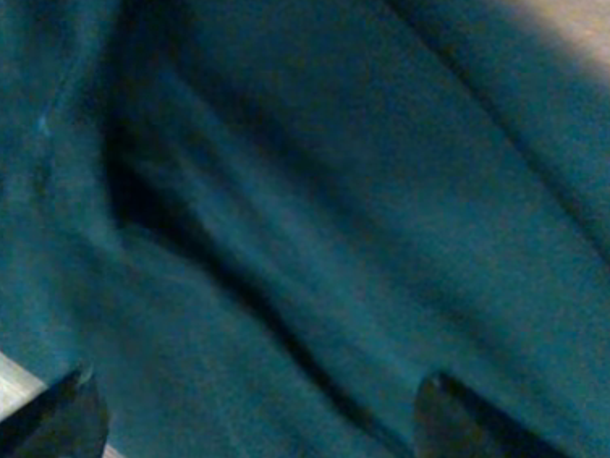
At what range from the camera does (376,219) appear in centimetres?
14.6

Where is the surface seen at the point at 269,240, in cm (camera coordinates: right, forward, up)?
(-1.0, 14.9, -0.3)

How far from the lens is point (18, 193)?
15.1cm

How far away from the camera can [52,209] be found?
0.151 meters

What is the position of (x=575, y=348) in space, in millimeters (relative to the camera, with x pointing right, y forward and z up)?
(71, 146, -31)

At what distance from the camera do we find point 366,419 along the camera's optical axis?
0.509 feet

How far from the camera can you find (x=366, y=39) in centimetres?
14.1

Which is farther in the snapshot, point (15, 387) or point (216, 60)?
point (15, 387)

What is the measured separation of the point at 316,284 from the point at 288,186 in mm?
28

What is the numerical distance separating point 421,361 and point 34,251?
0.387ft

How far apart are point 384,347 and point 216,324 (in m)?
0.049

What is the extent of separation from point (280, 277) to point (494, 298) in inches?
2.27

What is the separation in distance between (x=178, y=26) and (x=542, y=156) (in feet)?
0.345

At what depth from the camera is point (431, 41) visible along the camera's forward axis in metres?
0.144

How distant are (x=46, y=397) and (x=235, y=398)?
8.7 cm

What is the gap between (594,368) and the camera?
0.146 metres

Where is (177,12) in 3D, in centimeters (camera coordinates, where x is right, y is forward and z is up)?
(-3.6, 14.2, 6.1)

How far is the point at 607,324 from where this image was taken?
145 mm

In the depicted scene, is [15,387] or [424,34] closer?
[424,34]

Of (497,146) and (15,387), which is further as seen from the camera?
(15,387)

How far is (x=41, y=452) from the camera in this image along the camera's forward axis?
71mm
